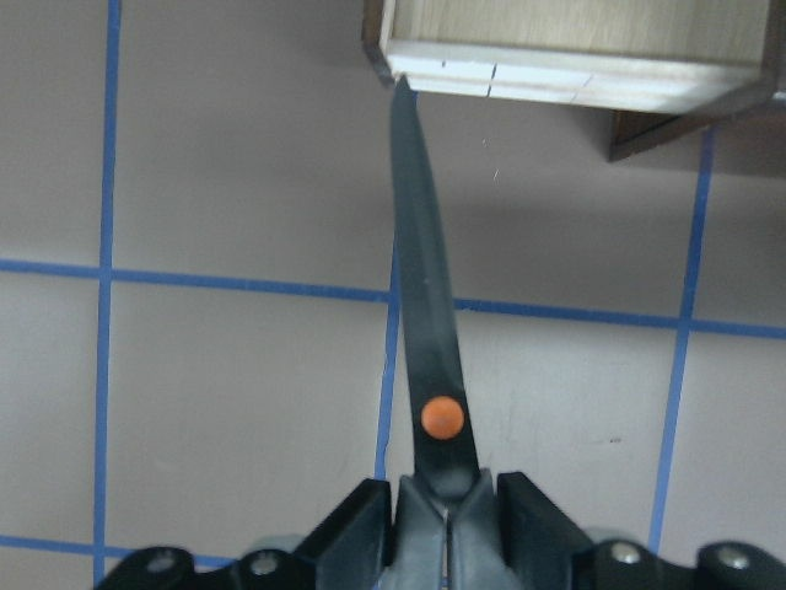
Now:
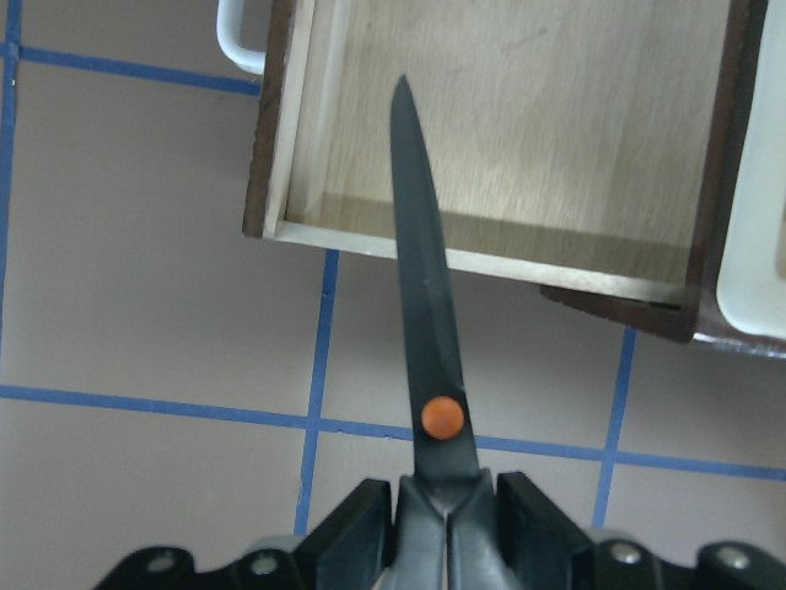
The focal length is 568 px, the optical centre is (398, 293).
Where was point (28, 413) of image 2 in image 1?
[139, 294]
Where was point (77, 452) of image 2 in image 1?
[183, 330]
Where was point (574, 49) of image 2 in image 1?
out of view
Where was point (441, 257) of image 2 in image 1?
moved
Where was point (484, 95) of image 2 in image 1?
out of view
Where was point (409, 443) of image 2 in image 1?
[486, 314]
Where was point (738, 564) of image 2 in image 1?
on the gripper
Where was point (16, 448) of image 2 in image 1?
[129, 327]
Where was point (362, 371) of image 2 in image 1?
hidden
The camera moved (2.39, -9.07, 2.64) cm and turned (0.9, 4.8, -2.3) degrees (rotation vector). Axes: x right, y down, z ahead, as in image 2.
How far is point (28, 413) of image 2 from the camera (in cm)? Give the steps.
Match in image 1: (139, 294)
Lens distortion: small
Without the rotation = (139, 294) rotated by (-0.9, -4.8, 2.3) degrees = (79, 291)
Shift in y = 291 - 413 = -122 px
Pixels from centre = 291 - 293 = -2 px
Depth = (focal length · move down - pixels from centre · move ahead) / shift = (568 · (-9.07) - (-2) · 2.64) / (-122) = (-5151.76 - (-5.28)) / (-122) = -5146.48 / (-122) = 42.2 cm
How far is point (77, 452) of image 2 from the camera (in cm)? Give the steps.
Match in image 1: (183, 330)
Lens distortion: small
Without the rotation = (183, 330) rotated by (-0.9, -4.8, 2.3) degrees = (125, 331)
Shift in y = 331 - 452 = -121 px
Pixels from centre = 331 - 293 = 38 px
Depth = (focal length · move down - pixels from centre · move ahead) / shift = (568 · (-9.07) - 38 · 2.64) / (-121) = (-5151.76 - 100.32) / (-121) = -5252.08 / (-121) = 43.4 cm
